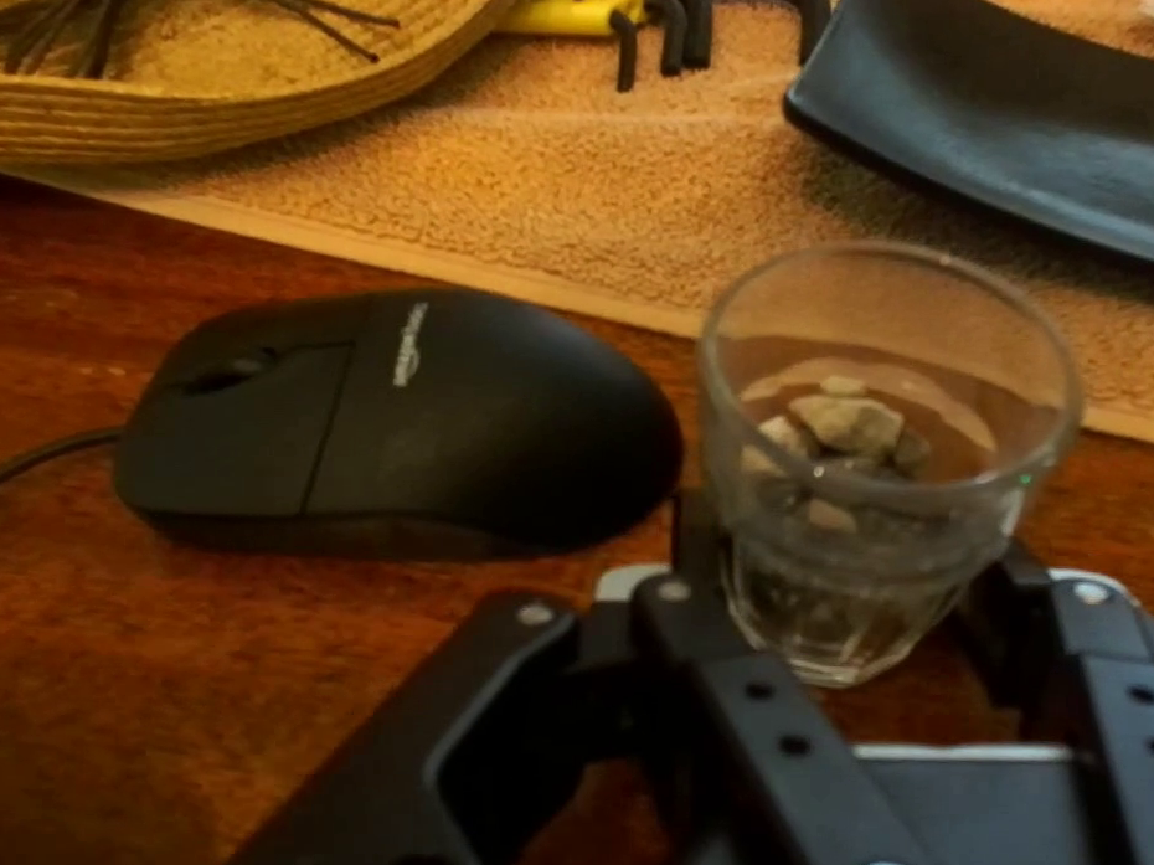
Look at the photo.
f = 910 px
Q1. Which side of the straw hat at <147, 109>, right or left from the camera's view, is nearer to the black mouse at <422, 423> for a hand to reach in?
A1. Right.

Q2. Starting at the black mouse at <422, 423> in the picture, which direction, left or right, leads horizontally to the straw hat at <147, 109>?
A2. Left.

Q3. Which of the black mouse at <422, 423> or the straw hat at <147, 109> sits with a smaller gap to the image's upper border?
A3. The straw hat.

